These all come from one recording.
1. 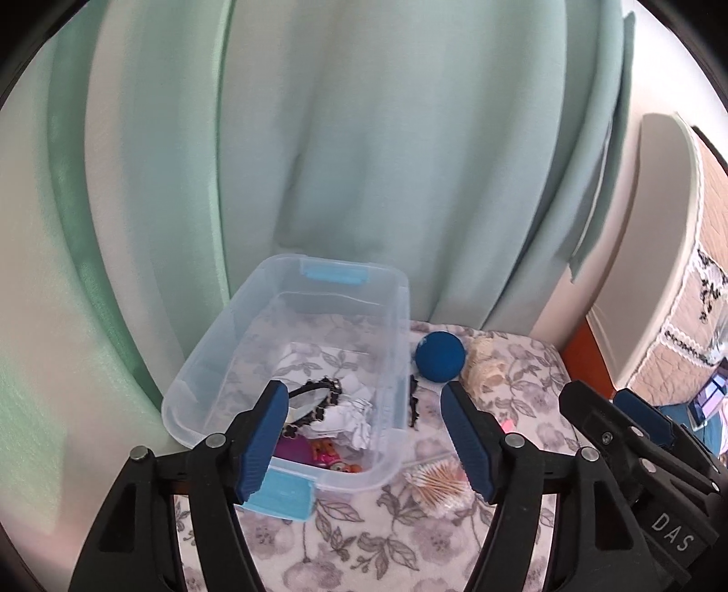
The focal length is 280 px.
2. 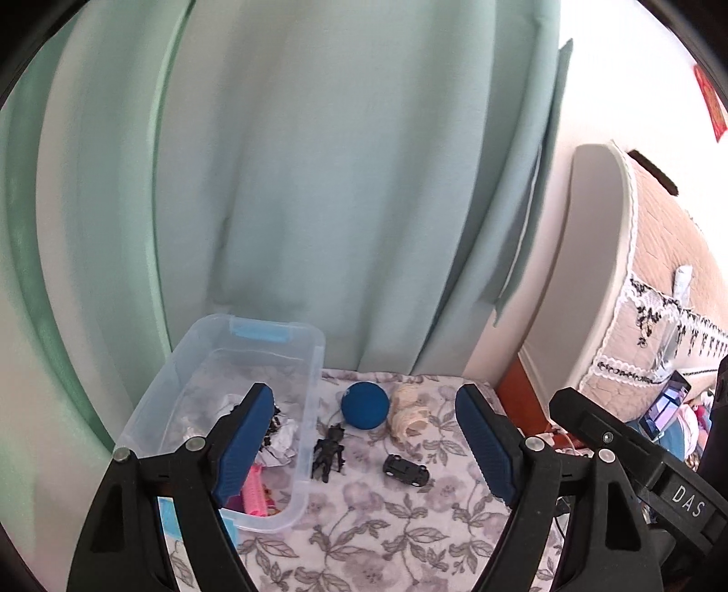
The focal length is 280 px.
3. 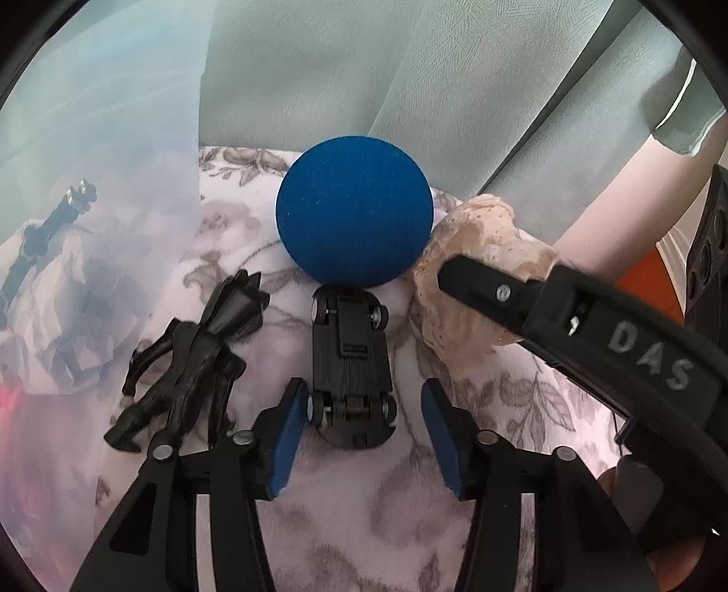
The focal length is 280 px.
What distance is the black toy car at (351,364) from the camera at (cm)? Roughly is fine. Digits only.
13

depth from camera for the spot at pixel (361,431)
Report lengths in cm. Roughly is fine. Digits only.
12

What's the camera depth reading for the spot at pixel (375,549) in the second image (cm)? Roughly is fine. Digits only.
27

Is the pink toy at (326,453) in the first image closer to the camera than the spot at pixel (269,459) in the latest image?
No

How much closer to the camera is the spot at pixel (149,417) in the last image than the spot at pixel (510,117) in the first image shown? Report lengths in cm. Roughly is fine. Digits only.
15

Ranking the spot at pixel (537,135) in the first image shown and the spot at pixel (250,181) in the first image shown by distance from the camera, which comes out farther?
spot at pixel (250,181) in the first image shown

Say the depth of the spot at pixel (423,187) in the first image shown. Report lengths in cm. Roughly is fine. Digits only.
34

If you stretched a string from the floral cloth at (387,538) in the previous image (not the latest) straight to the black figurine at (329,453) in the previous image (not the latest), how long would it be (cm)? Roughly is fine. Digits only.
15

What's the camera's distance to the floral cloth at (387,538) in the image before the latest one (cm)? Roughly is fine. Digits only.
28

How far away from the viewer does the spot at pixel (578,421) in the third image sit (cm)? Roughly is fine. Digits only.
16

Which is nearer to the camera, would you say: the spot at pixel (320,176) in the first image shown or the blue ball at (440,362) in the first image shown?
spot at pixel (320,176) in the first image shown

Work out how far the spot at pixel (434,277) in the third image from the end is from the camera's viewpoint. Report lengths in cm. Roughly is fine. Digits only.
45

